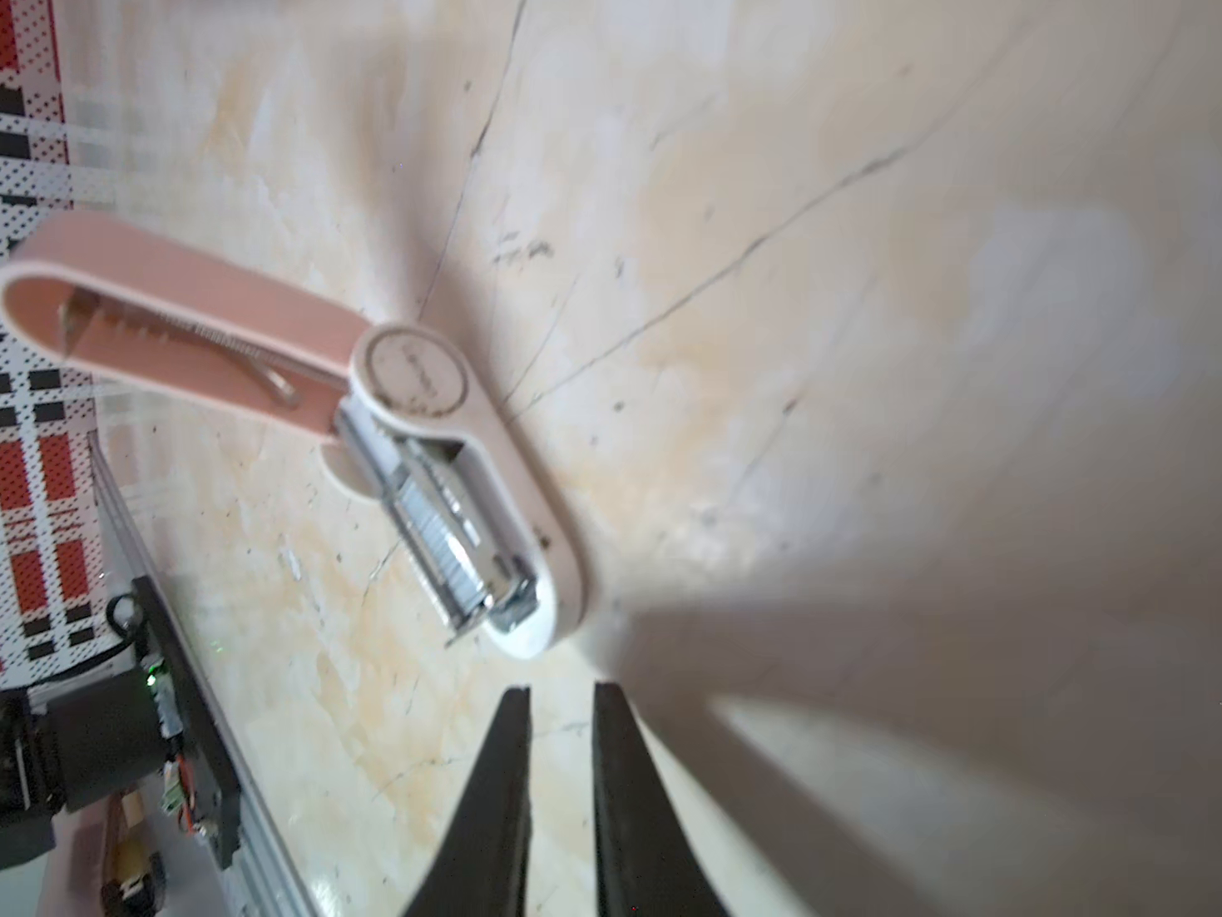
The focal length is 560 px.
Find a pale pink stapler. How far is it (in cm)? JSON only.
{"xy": [434, 482], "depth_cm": 10.3}
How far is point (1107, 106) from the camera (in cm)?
5.0
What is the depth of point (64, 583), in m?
0.60
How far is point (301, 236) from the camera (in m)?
0.17
